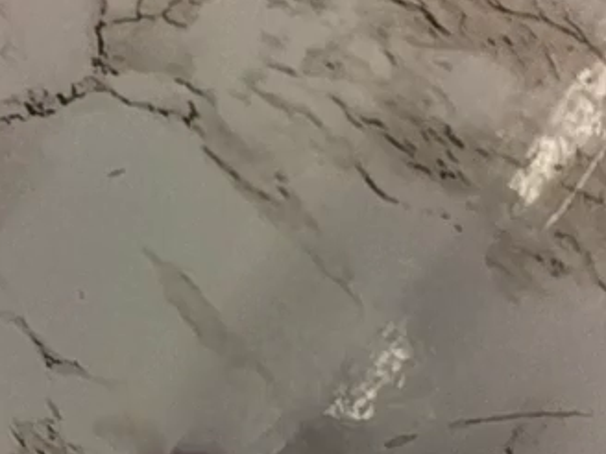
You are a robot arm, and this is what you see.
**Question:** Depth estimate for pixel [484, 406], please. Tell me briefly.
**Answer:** Pixel [484, 406] sits 8.8 cm from the camera.

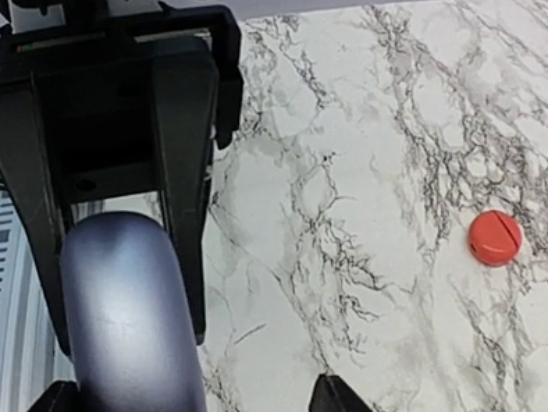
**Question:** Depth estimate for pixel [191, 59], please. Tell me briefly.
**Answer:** Pixel [191, 59] sits 13.7 cm from the camera.

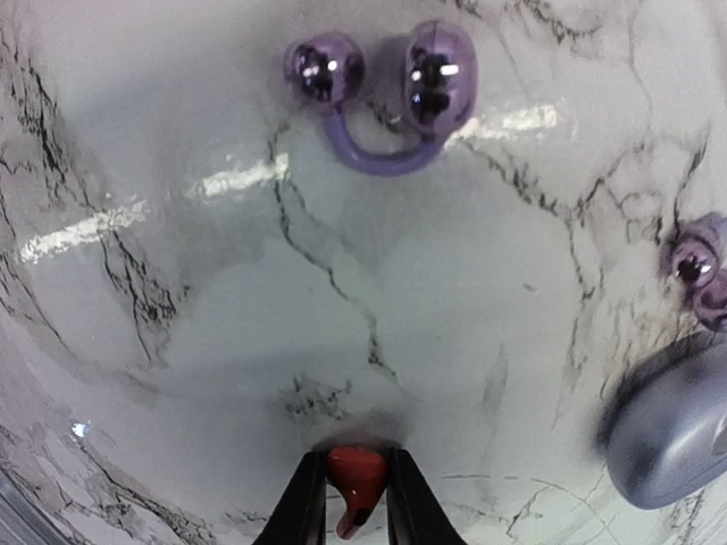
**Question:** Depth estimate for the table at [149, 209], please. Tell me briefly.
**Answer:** The table at [149, 209] sits 6.9 cm from the camera.

